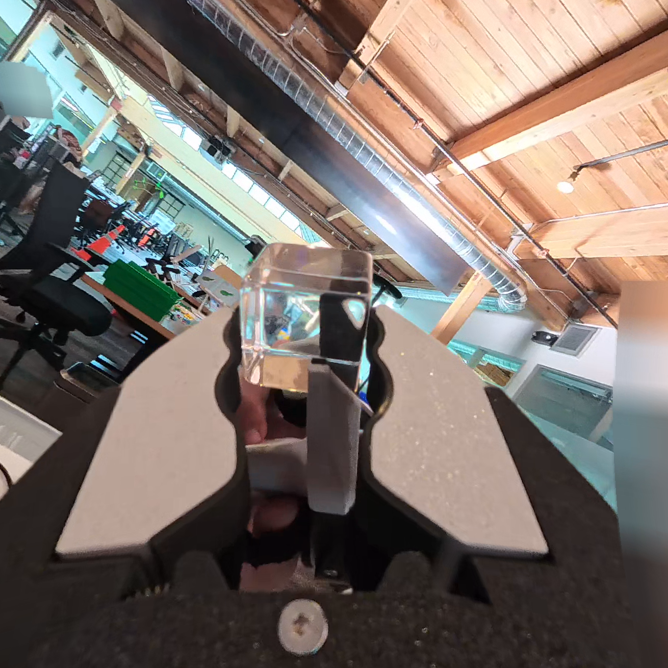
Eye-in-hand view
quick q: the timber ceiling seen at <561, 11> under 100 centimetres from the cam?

nope

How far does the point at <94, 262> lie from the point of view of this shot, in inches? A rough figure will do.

88 inches

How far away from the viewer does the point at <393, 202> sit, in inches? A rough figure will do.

180 inches

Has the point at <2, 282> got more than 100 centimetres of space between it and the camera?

yep

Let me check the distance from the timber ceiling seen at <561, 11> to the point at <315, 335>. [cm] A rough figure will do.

334 centimetres

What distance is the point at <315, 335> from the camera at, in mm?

122 millimetres

